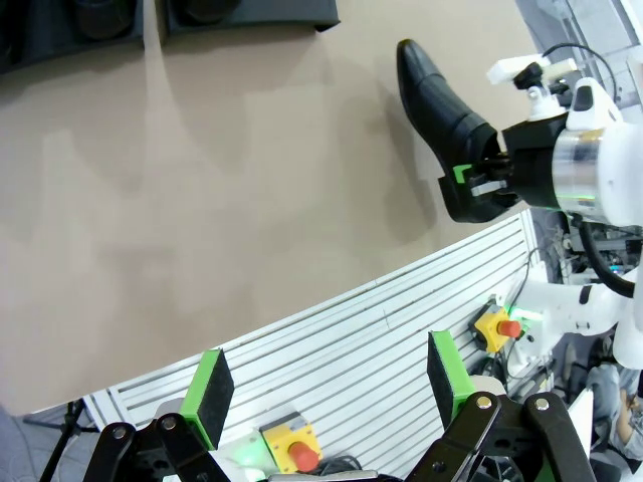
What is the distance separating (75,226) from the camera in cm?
32.8

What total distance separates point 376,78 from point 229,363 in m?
0.486

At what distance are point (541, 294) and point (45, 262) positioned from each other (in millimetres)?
931

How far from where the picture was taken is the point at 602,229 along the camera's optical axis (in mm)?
2082

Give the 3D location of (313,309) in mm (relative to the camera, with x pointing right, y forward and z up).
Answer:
(-15, 598, -103)

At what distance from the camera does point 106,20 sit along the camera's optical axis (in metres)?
0.246

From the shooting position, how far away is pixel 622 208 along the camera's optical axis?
0.222 metres

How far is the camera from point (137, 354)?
1.158 ft

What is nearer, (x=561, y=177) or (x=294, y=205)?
(x=561, y=177)

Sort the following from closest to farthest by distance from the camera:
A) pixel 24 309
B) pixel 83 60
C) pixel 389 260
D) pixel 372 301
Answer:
1. pixel 24 309
2. pixel 83 60
3. pixel 389 260
4. pixel 372 301

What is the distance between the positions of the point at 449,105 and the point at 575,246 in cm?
246.9

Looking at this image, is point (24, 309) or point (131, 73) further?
point (131, 73)

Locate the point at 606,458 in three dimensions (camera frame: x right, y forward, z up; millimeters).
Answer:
(1588, 1333, -1184)

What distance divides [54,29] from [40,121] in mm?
106

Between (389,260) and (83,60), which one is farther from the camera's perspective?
(389,260)

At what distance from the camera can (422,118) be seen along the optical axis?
1.498 ft

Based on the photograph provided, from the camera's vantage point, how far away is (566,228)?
2.290 m

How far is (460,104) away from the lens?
0.431 m

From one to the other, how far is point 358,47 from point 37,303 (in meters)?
0.539

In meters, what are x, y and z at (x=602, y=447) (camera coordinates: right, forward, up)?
(1.808, 1.591, -1.296)

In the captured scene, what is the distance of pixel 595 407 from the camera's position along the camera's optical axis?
165.6cm

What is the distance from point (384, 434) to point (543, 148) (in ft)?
1.968

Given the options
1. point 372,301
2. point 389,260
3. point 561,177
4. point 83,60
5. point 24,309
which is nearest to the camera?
point 561,177
